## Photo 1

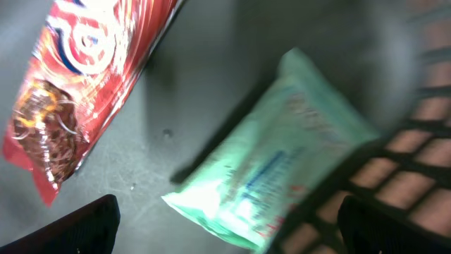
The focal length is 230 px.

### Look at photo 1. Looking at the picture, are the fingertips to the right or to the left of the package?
left

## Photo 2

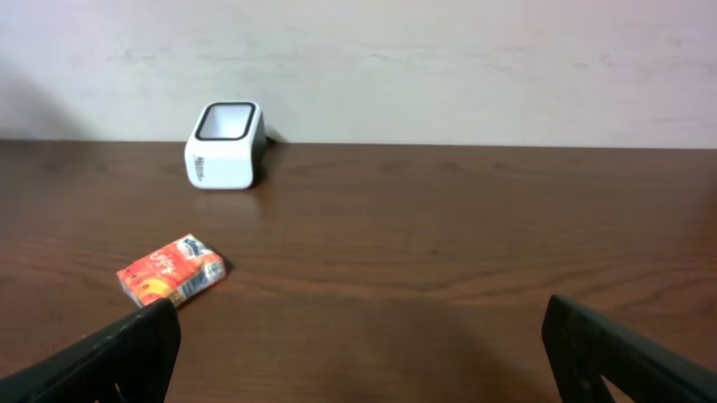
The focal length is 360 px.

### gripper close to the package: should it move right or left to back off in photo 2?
right

